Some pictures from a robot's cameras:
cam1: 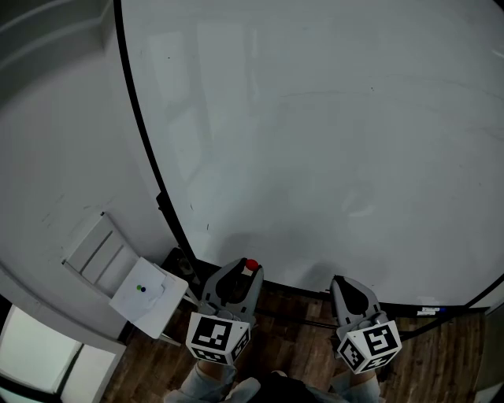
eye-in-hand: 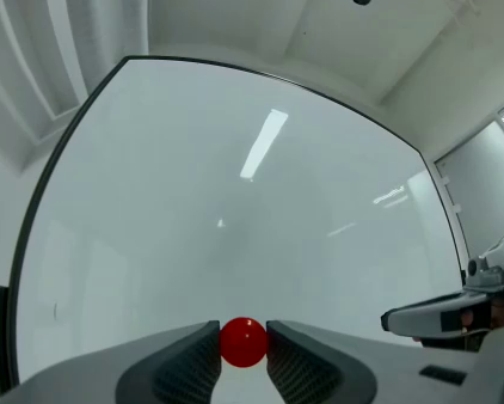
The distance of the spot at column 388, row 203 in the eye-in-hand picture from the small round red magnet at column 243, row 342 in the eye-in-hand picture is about 18 inches.
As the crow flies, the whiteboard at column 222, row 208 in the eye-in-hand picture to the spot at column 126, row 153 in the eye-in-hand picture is 7 inches.
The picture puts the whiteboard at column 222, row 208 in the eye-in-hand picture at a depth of 10 inches.
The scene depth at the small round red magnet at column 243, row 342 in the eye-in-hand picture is 3 inches.
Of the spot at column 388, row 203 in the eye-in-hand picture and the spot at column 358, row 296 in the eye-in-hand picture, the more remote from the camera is the spot at column 388, row 203 in the eye-in-hand picture.
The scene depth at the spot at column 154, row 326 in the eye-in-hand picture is 6 inches.
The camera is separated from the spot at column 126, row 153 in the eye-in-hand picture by 10 inches.
